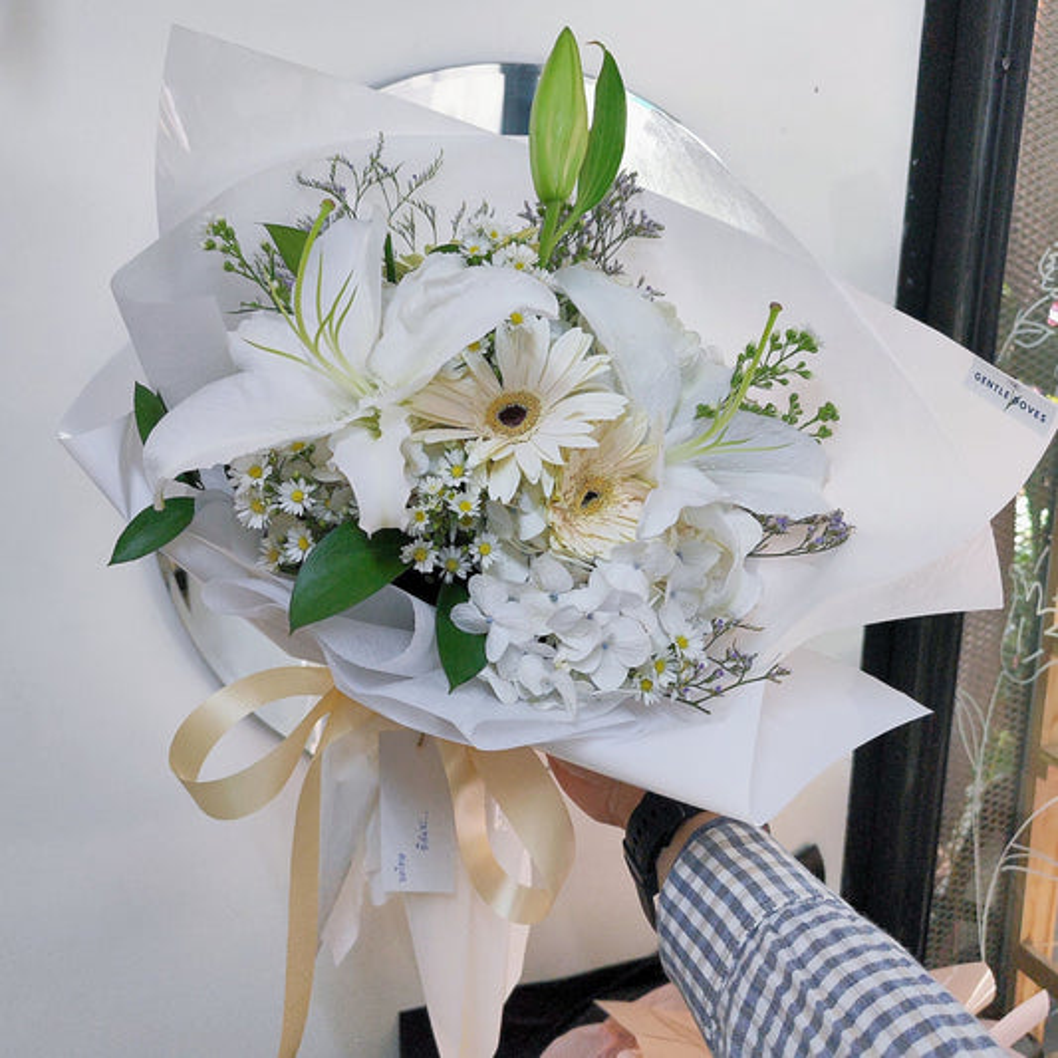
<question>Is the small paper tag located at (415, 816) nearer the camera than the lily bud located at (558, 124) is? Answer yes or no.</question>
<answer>no</answer>
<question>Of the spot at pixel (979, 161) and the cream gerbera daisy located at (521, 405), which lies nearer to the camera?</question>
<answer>the cream gerbera daisy located at (521, 405)</answer>
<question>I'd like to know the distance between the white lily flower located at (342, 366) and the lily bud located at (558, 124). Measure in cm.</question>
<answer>17.0 cm</answer>
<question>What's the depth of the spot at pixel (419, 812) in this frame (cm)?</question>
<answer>95.6 cm</answer>
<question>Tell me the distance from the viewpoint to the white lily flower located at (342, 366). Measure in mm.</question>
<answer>791 mm</answer>
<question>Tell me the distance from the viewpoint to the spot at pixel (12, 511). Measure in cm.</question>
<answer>108.6 cm</answer>
